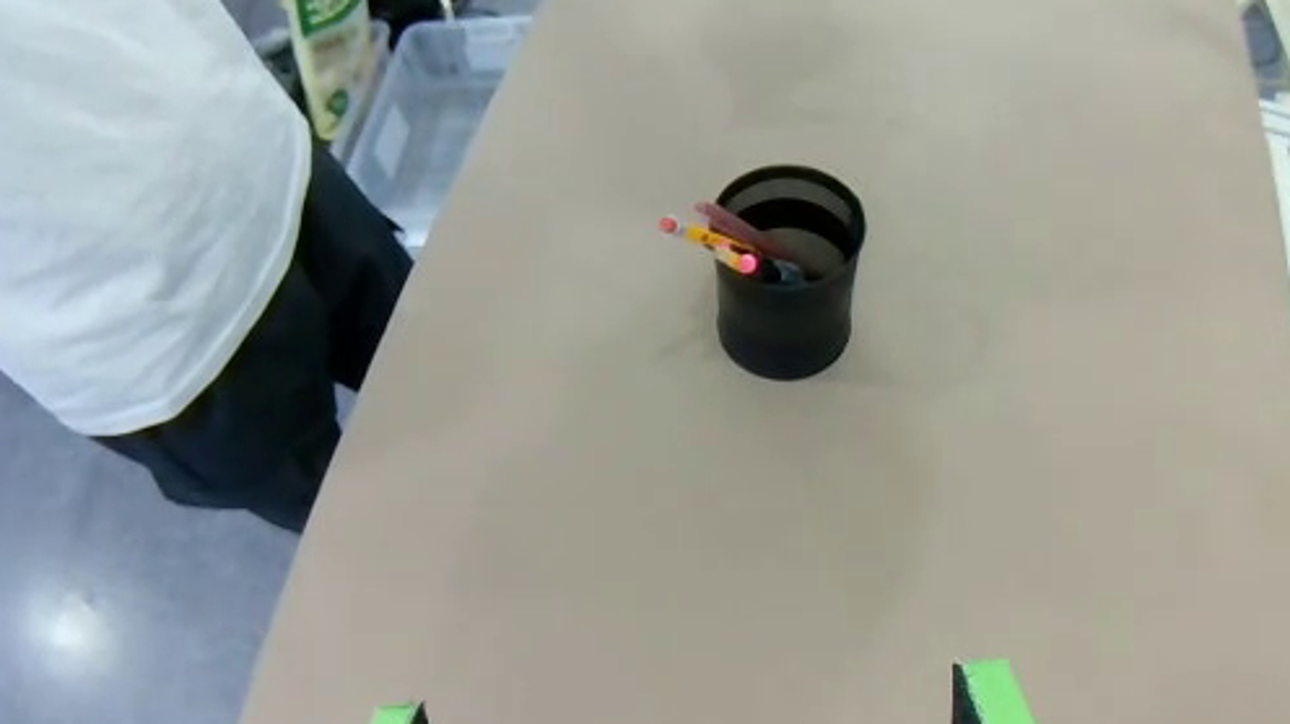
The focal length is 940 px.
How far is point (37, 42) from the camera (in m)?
0.455
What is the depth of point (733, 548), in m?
0.517
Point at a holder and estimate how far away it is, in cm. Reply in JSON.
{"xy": [787, 299], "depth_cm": 47.8}
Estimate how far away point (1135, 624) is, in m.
0.478
